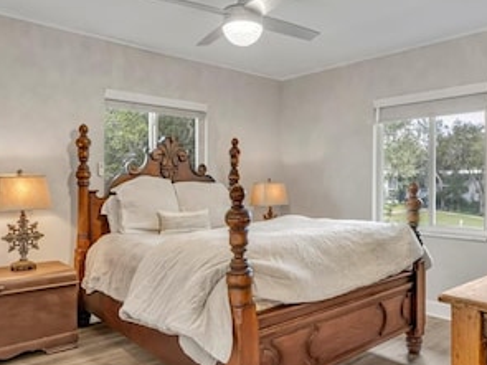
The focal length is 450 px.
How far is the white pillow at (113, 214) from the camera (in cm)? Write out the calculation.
Edges: (110, 195), (113, 233)
Physical span ≈ 32.6 cm
Span in pixels = √((113 − 110)² + (233 − 195)²) = 38 px
Distance = focal length × physical span ÷ span in pixels = 450 × 32.6 ÷ 38 = 386.1 cm
